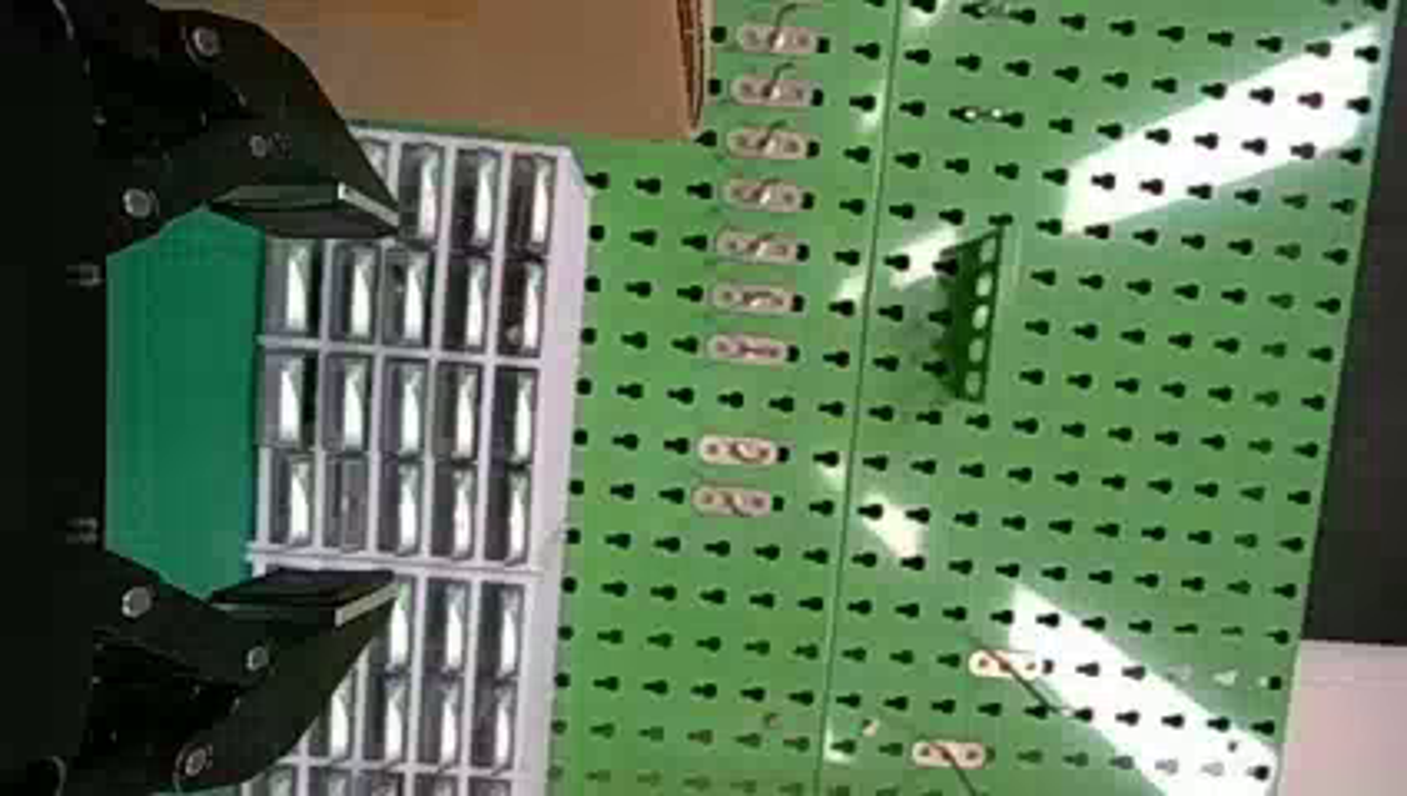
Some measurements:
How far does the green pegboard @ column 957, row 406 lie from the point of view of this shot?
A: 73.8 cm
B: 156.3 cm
A

